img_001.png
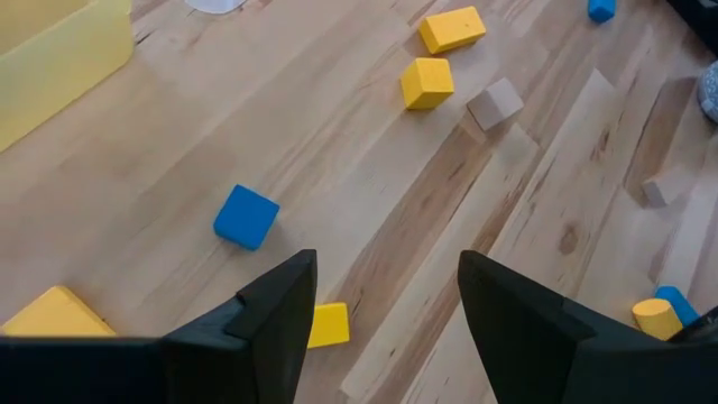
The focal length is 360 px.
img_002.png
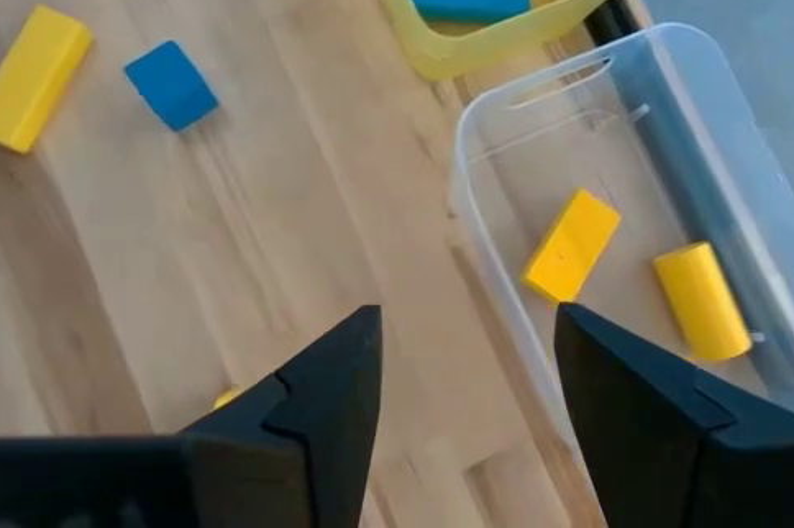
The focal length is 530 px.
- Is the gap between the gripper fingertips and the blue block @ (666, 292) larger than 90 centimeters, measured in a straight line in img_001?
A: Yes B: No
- B
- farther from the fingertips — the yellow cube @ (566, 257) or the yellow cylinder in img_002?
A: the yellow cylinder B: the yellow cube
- A
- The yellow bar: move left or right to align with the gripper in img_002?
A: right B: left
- A
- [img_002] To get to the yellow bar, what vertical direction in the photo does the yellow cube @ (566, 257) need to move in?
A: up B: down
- A
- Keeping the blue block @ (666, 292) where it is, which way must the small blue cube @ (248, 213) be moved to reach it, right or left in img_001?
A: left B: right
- B
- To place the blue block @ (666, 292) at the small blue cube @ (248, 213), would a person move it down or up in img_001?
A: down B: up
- B
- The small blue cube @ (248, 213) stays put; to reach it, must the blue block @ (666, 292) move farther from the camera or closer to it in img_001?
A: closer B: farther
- A
